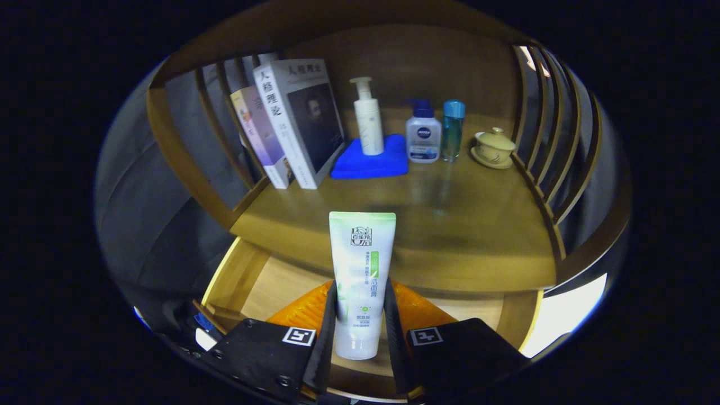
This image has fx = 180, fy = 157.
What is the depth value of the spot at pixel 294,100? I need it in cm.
21.1 centimetres
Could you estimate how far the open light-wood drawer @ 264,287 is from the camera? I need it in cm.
31.9 centimetres
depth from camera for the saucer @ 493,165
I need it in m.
0.279 metres
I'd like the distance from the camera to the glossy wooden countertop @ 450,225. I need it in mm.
225 millimetres
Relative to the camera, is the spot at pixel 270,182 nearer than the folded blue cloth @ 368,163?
no
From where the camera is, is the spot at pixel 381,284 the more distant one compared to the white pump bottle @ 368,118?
no
